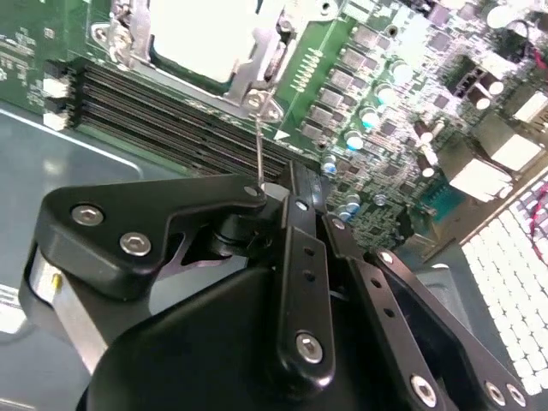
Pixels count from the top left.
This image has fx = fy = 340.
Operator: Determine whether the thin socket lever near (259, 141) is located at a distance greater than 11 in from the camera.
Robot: No.
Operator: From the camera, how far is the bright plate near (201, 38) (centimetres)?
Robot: 15.5
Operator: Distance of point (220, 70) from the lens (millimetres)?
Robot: 163
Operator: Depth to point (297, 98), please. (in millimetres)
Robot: 176
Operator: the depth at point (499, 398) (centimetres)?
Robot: 7.6
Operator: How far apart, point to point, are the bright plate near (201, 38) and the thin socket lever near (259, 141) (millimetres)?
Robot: 59
